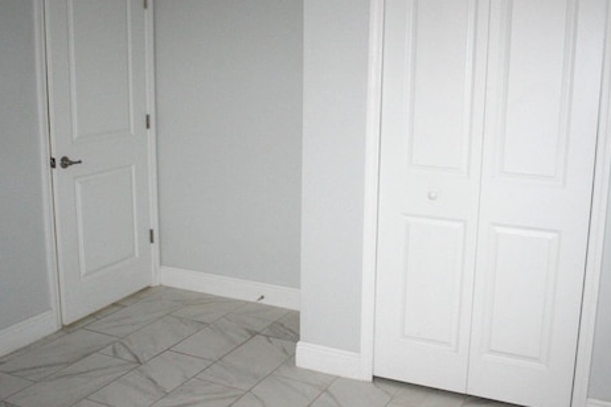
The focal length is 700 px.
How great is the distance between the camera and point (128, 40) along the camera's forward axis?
4038 millimetres

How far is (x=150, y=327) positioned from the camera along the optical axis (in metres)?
3.87

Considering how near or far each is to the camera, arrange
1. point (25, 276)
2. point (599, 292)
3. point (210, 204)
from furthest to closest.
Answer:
1. point (210, 204)
2. point (25, 276)
3. point (599, 292)

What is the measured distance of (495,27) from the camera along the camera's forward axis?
2761 millimetres

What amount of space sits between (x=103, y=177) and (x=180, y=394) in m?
1.44

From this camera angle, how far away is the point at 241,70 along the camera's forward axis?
4.03 m

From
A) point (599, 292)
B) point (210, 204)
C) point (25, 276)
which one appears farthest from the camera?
point (210, 204)

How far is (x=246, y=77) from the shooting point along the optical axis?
13.2 feet

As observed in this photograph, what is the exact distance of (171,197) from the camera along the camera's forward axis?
14.5 feet

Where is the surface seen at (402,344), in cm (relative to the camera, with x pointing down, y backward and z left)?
(64, -318, -44)

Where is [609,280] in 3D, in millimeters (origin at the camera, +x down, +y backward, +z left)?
(306, -2750, -1202)

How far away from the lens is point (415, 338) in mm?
3157

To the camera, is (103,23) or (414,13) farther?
(103,23)

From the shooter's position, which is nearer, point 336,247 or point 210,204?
point 336,247

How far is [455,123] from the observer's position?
9.49ft

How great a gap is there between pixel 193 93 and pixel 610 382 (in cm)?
272

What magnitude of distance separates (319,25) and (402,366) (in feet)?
5.19

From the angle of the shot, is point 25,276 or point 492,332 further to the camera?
point 25,276

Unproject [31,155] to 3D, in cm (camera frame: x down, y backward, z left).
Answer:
(-24, -353, 138)

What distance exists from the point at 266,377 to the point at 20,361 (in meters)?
1.21

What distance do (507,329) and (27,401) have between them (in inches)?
82.2

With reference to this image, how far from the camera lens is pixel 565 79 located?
2.70m

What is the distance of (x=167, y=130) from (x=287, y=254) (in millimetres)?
1079
